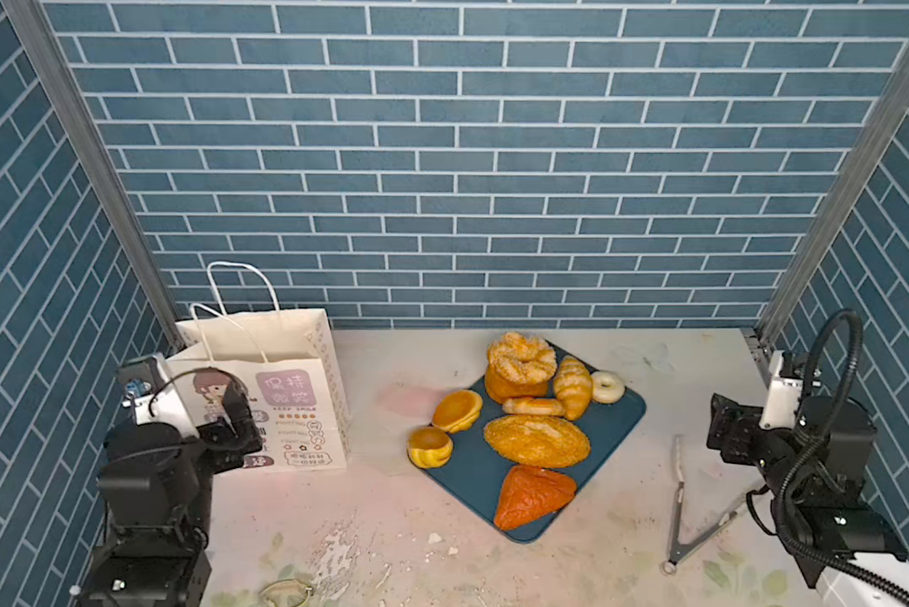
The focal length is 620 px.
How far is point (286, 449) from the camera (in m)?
0.994
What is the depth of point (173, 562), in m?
0.505
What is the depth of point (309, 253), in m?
1.132
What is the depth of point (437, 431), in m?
1.058
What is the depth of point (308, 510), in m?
0.994
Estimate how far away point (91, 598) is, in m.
0.479
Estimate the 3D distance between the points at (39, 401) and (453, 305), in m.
0.717
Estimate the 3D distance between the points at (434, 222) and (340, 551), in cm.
57.8
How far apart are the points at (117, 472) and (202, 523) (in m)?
0.097
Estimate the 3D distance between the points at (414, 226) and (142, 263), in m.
0.504
